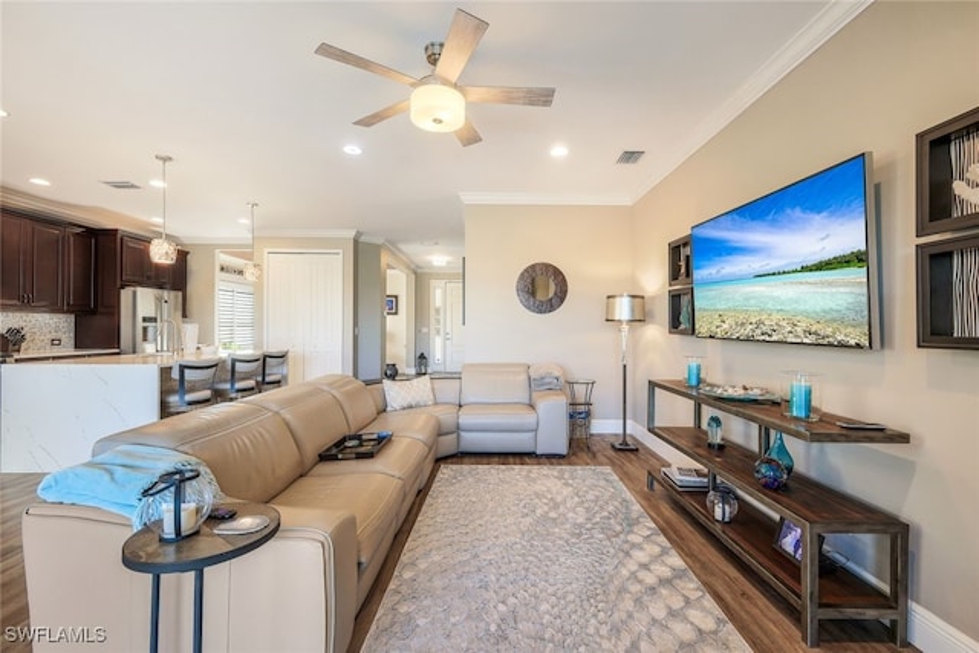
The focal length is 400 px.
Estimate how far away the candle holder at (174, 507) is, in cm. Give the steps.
Opposite edges: (139, 498), (216, 498)
True span parallel to the image plane ≈ 22.9 cm
Span in the image = 216 − 139 = 77 px
Distance = focal length × true span / span in the image = 400 × 22.9 / 77 = 119.0 cm
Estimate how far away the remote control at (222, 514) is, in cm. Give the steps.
Opposite edges: (209, 514), (237, 514)
True span parallel to the image plane ≈ 9.3 cm
Span in the image = 237 − 209 = 28 px
Distance = focal length × true span / span in the image = 400 × 9.3 / 28 = 132.9 cm
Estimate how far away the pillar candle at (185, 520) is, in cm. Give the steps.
Opposite edges: (162, 519), (197, 519)
True span parallel to the image plane ≈ 10.2 cm
Span in the image = 197 − 162 = 35 px
Distance = focal length × true span / span in the image = 400 × 10.2 / 35 = 116.6 cm
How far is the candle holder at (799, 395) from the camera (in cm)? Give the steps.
Opposite edges: (801, 370), (801, 420)
True span parallel to the image plane ≈ 23.5 cm
Span in the image = 420 − 370 = 50 px
Distance = focal length × true span / span in the image = 400 × 23.5 / 50 = 188.0 cm
